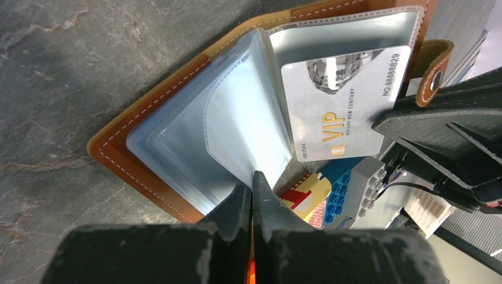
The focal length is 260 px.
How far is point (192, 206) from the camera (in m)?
0.130
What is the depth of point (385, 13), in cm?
10.2
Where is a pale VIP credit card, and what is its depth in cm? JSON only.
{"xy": [342, 87], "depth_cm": 12.4}
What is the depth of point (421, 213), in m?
0.754
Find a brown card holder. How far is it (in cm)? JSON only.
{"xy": [107, 148], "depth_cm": 9.2}
